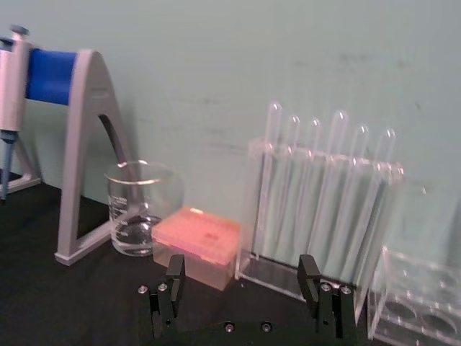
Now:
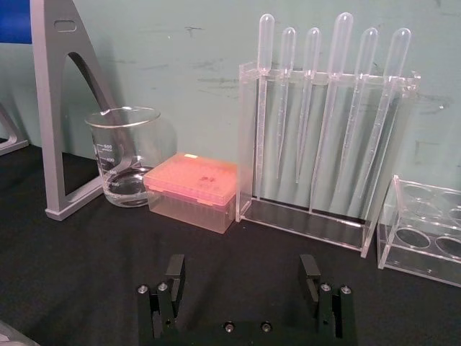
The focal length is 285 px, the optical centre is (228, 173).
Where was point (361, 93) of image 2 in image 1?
[354, 176]
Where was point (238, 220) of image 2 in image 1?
[237, 278]
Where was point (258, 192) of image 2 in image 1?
[257, 250]
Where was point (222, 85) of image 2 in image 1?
[232, 151]
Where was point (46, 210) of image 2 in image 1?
[55, 254]
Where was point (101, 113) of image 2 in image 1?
[119, 165]
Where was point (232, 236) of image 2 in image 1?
[230, 293]
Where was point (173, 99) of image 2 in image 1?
[185, 157]
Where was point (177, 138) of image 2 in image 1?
[185, 192]
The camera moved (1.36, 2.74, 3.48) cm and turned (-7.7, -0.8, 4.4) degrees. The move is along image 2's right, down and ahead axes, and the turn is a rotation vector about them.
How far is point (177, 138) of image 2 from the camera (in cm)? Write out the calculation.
Match in image 1: (185, 192)
Lens distortion: small
With the camera's turn undone = (185, 192) rotated by (7.7, 0.8, -4.4) degrees = (189, 157)
Shift in y = 157 - 138 = 19 px
Pixels from centre = 157 - 173 = -16 px
Depth = (focal length · move down - pixels from centre · move ahead) / shift = (285 · 2.74 - (-16) · 3.48) / 19 = (780.9 - (-55.68)) / 19 = 836.58 / 19 = 44.0 cm
